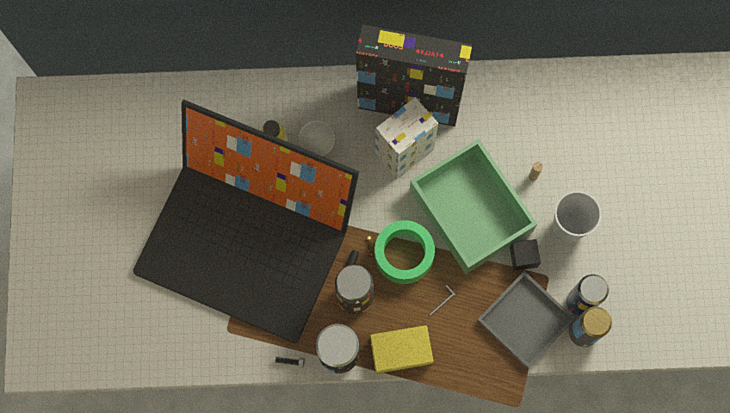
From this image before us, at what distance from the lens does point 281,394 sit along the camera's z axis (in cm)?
293.7

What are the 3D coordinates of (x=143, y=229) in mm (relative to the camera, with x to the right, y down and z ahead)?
(-411, 42, 2172)

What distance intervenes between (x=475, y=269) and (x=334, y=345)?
12.46 inches

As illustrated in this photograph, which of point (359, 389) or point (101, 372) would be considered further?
point (359, 389)

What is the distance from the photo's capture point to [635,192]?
2.18m

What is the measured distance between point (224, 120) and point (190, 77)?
0.27 m

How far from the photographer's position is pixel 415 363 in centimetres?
207.2

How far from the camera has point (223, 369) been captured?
2.11 meters

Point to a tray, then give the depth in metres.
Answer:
(526,319), 2.120 metres

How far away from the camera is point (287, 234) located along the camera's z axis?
7.064 feet

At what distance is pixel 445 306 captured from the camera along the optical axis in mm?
2131

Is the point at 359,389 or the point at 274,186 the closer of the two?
the point at 274,186

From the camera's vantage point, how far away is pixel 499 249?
211.5 cm

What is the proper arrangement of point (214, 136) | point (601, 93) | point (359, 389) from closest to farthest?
point (214, 136), point (601, 93), point (359, 389)

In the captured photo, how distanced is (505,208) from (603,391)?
0.95 metres

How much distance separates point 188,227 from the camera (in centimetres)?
215.8

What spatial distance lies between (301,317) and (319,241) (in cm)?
14.3

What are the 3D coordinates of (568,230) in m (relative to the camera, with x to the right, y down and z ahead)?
(0.375, 0.044, 2.160)
